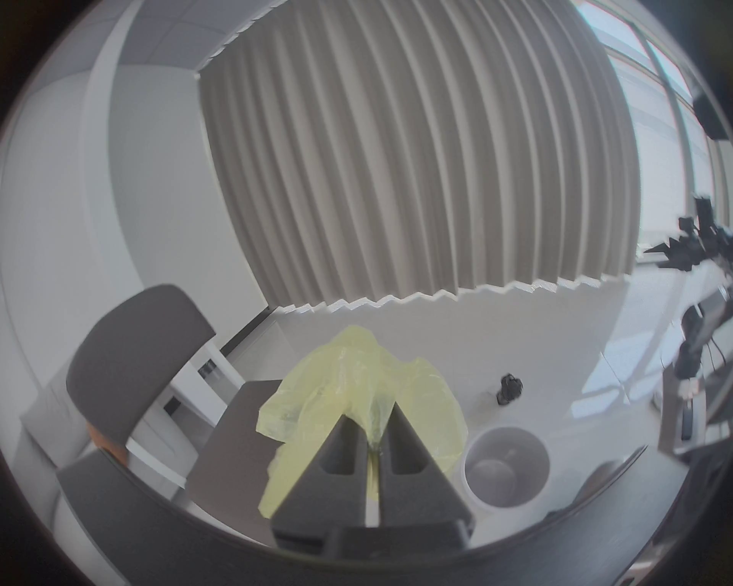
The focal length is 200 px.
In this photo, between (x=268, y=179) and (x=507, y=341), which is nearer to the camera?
(x=507, y=341)

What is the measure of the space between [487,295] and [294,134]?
71.91 inches

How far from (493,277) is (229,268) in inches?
88.37

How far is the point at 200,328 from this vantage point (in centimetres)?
42.4

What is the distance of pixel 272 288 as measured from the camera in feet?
6.305

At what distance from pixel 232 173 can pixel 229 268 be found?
2.879ft

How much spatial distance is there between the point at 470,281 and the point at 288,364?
141.0 centimetres

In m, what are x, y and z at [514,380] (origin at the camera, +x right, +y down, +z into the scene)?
(0.519, 0.304, 0.557)

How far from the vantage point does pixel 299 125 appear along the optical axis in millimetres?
1093

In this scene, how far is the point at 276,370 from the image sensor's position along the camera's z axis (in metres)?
1.192

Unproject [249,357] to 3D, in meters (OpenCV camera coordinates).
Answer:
(-0.928, 0.510, 1.398)

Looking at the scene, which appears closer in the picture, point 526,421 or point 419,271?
point 526,421

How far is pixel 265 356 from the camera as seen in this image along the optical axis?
1.367 meters

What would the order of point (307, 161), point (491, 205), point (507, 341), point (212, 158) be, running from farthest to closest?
point (212, 158) > point (307, 161) > point (491, 205) > point (507, 341)

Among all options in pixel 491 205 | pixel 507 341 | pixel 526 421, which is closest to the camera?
pixel 526 421

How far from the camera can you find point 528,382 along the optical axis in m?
0.655

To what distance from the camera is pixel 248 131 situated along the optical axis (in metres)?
1.186

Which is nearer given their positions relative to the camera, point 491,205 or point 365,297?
point 491,205

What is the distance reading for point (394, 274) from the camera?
1.453m

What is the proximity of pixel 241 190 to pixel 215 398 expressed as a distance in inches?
65.11

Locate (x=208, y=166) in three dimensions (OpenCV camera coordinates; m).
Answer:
(-1.500, -1.205, 1.354)

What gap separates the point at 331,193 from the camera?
1.345 m

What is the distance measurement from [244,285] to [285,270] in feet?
1.580
